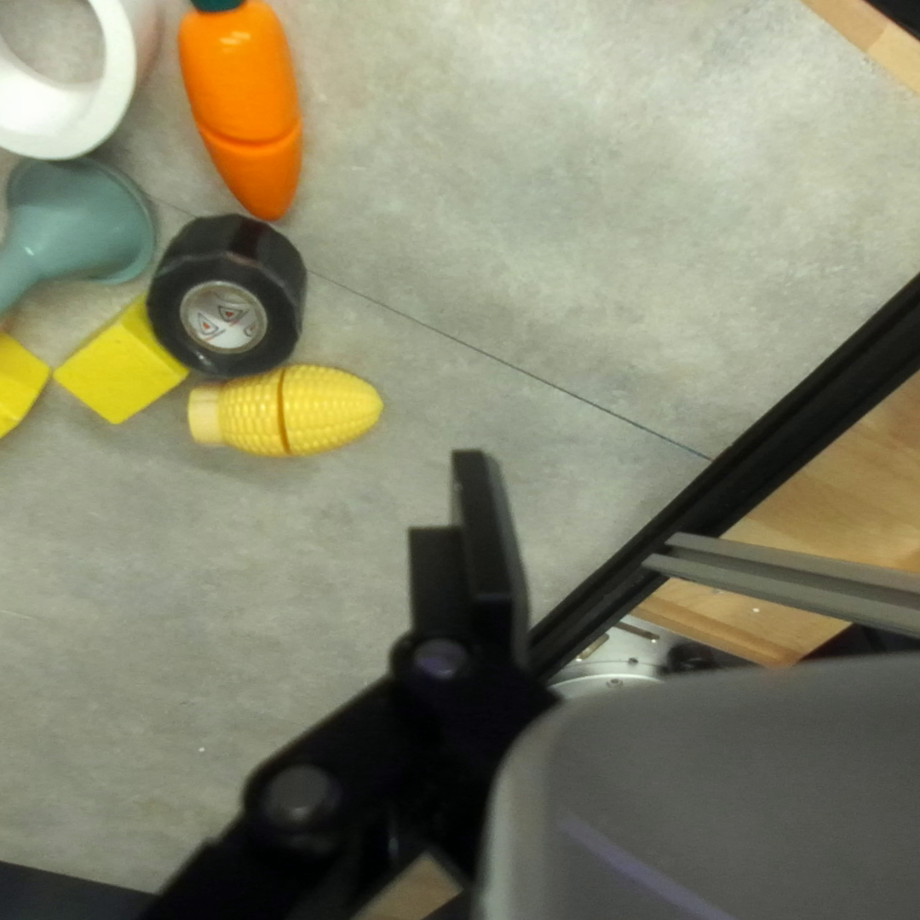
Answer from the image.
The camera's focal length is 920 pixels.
Measure longest side of the corn.
A) 121 mm
B) 79 mm
Answer: B
Is it the carrot or the corn that's farther from the camera?
A) the carrot
B) the corn
Answer: B
Quick check: how far is the carrot at (x=247, y=112) from the black tape roll at (x=225, y=298)?
A) 70 mm
B) 260 mm
C) 135 mm
Answer: A
How wide is the corn, so I know how far to open the claw?
A) 62 mm
B) 36 mm
Answer: B
What's the depth of the black tape roll in this frame?
A) 329 mm
B) 802 mm
C) 211 mm
D) 514 mm
Answer: A
